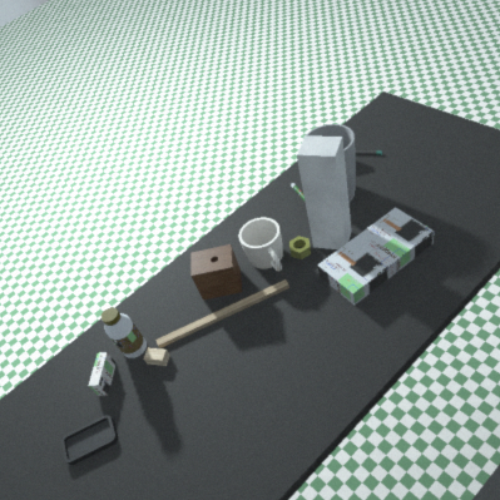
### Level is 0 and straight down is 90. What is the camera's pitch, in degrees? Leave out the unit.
46

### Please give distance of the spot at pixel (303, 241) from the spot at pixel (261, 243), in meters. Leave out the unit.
0.09

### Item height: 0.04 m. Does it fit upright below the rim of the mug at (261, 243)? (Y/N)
Y

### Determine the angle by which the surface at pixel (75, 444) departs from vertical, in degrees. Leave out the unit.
89

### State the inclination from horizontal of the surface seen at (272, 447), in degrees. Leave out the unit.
0

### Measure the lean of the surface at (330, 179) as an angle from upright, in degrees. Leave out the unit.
0

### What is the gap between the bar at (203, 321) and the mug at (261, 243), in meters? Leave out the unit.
0.02

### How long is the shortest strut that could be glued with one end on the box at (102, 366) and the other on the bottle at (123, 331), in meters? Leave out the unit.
0.02

